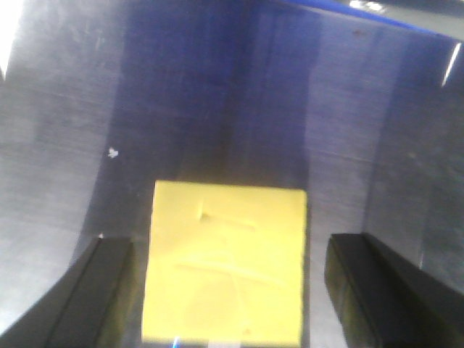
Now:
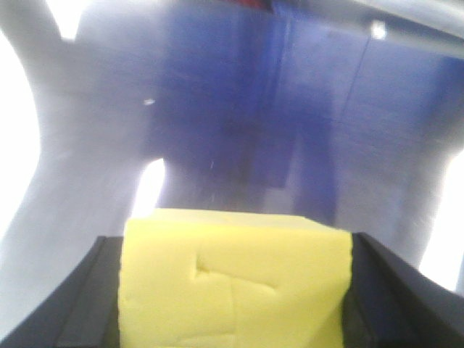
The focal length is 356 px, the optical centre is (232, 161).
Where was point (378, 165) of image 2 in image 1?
[454, 232]
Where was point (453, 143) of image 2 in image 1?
out of view
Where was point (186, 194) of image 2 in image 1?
hidden
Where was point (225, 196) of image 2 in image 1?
hidden
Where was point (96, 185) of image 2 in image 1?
hidden
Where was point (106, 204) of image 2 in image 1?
hidden
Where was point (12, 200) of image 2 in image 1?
out of view
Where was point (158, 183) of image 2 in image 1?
hidden
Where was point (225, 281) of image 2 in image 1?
moved
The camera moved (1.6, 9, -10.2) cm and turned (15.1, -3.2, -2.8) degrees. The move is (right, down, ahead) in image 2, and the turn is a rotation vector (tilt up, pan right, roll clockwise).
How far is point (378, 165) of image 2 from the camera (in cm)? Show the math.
Match in image 1: (454, 232)
Lens distortion: small
Corrected for the turn = (454, 232) rotated by (-15.1, 3.2, 2.8) degrees = (501, 356)
Parallax in y = 356 - 165 = 191 px
Pixels from centre = 356 - 161 = 195 px
Depth = (focal length · move down - pixels from centre · move ahead) / parallax = (356 · 9 - 195 · (-10.2)) / 191 = (3204 - (-1989)) / 191 = 5193 / 191 = 27.2 cm
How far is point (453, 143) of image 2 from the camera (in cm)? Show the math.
Match in image 1: out of view, so can't triangulate
Depth by eye ≈ 28.0 cm
